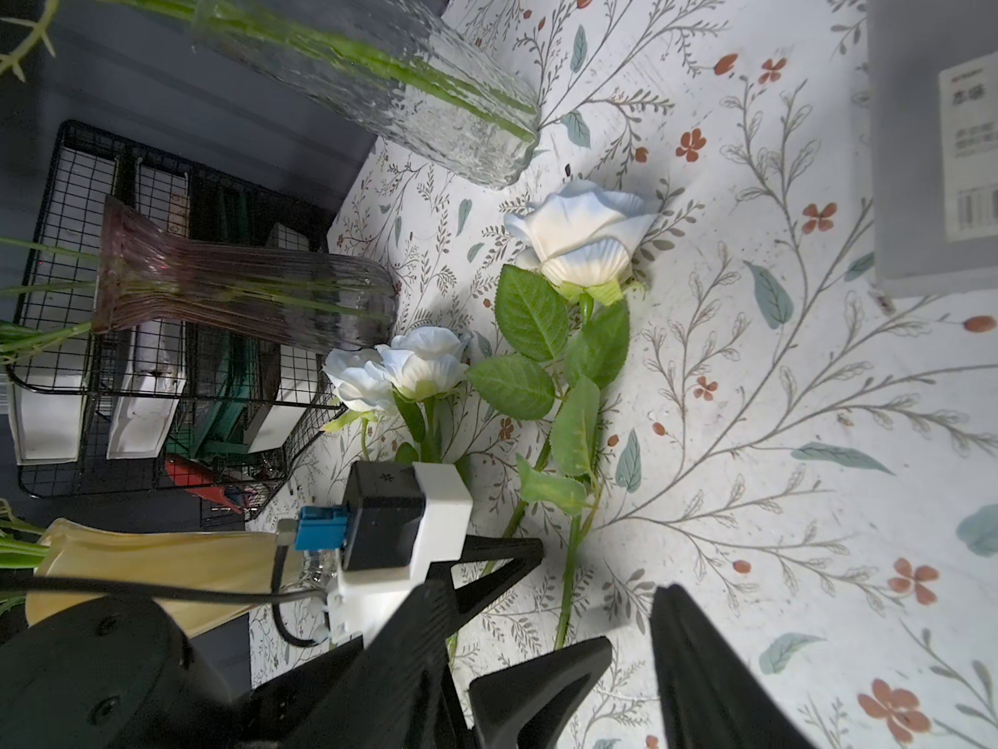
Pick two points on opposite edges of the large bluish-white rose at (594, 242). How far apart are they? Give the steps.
Real size ≈ 5.8 cm
Opposite edges: (529, 213), (631, 259)
Size in the image = √((631 - 529)² + (259 - 213)²) = 112 px
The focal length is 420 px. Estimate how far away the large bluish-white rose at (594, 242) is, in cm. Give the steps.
Depth = focal length · real size / size in the image = 420 · 5.8 / 112 = 21.8 cm
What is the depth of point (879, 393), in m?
0.168
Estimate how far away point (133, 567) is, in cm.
36.4
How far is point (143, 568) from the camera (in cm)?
36.8
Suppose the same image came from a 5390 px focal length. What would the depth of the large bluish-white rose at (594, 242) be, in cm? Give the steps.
Depth = focal length · real size / size in the image = 5390 · 5.8 / 112 = 279.1 cm
